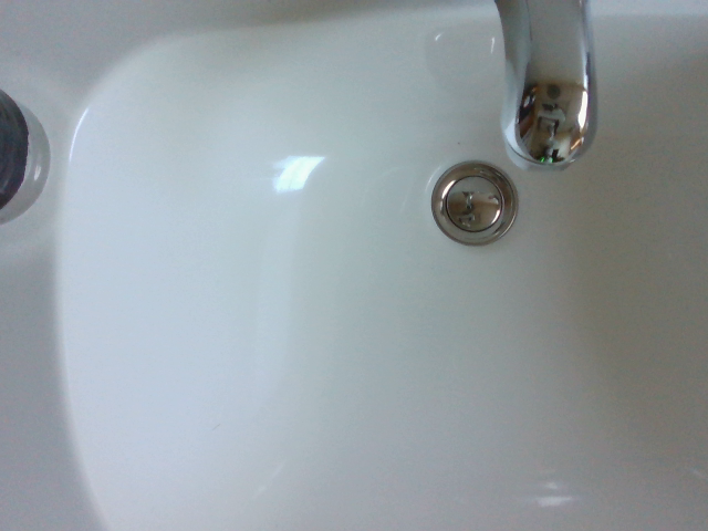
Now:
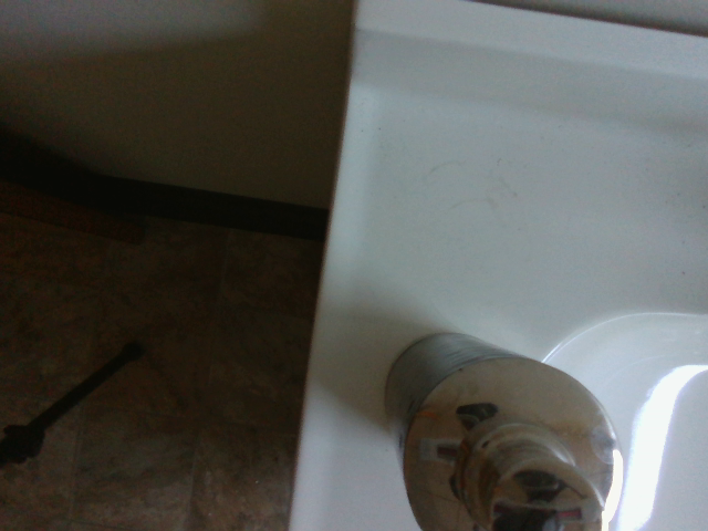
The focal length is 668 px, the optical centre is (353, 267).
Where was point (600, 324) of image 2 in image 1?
[146, 59]
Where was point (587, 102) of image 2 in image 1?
out of view
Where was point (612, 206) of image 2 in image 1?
out of view
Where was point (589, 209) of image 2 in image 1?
out of view
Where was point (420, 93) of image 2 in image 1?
out of view
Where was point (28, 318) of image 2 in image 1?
out of view
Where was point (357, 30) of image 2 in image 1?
out of view
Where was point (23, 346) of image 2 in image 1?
out of view
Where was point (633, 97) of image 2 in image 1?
out of view
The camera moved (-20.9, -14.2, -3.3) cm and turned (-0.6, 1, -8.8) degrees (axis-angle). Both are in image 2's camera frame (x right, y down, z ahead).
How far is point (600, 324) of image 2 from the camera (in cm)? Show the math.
Match in image 1: (146, 59)
Lens distortion: small
Without the rotation = (146, 59) rotated by (0.6, -1, 8.8) degrees = (168, 20)
Disparity in x = 168 - 600 = -432 px
Pixels from centre = 168 - 353 = -185 px
Depth = (focal length * move right - pixels from centre * move ahead) / disparity = (668 * (-20.9) - (-185) * (-3.3)) / (-432) = (-13961.2 - 610.5) / (-432) = -14571.7 / (-432) = 33.7 cm
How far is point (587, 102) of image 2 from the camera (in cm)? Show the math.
Match in image 1: out of view, so can't triangulate
Estimated depth ≈ 32.2 cm
